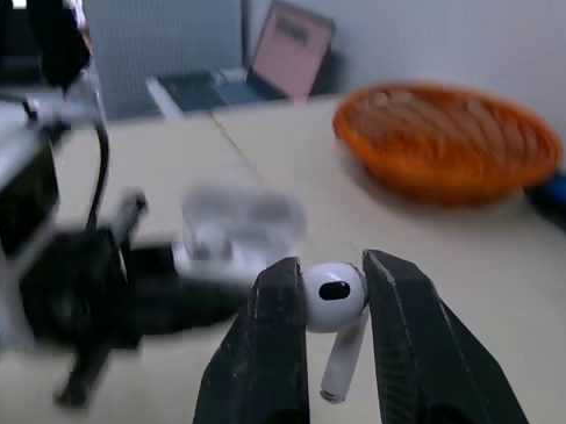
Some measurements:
Which of the two, the point at (x=379, y=120) or the point at (x=91, y=228), is further from the camera?
The point at (x=379, y=120).
How far do you reckon the point at (x=455, y=344) is from the point at (x=379, y=120)?
23.9 inches.
how far away is the point at (x=295, y=261) from the camera in this shot
3.6 inches.
From the point at (x=13, y=148), how far is the point at (x=430, y=376)?
7.2 inches.
From this vantage point, how far off is the point at (x=13, y=148)?
7.2 inches.
How far would I have to move to get from the point at (x=91, y=228) to the point at (x=295, y=261) in a straight line?
6.5 inches.
What distance separates the point at (x=430, y=376) from the camera?
2.4 inches.
